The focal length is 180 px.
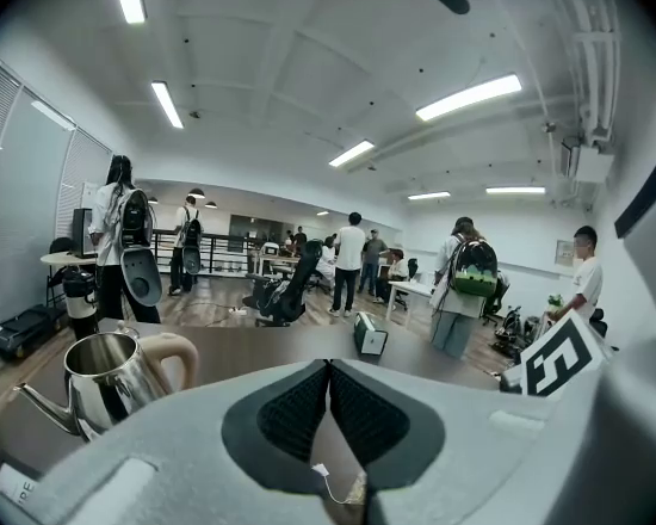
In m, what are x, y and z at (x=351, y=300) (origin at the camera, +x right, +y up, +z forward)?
(0.392, -0.633, 2.975)

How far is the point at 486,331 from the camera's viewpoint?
2852mm

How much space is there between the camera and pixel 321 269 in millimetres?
4153

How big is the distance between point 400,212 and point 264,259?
182.85 inches

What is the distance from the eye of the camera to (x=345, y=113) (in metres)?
2.94

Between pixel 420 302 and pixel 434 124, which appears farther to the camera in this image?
pixel 420 302

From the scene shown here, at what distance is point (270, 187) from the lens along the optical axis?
409.3 centimetres

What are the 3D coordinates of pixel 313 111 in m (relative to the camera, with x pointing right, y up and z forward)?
(-0.290, 2.967, 2.978)

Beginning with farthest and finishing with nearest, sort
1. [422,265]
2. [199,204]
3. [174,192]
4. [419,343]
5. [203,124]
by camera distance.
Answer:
[422,265], [199,204], [174,192], [203,124], [419,343]

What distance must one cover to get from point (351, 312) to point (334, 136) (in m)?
3.82

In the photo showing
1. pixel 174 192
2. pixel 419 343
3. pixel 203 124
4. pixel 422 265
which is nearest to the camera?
pixel 419 343

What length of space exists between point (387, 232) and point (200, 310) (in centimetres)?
542.7

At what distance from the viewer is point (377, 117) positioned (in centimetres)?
286.0

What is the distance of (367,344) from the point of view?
0.53m

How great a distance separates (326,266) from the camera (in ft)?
13.48

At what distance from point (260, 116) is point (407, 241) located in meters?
5.31

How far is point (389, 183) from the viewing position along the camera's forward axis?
16.969 ft

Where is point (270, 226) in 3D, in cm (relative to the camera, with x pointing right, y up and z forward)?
(-155.9, 99.4, 472.5)

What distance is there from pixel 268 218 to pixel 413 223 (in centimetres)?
448.1

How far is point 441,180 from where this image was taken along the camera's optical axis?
423.8 cm

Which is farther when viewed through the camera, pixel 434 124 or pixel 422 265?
pixel 422 265

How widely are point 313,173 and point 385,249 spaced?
107.41 inches
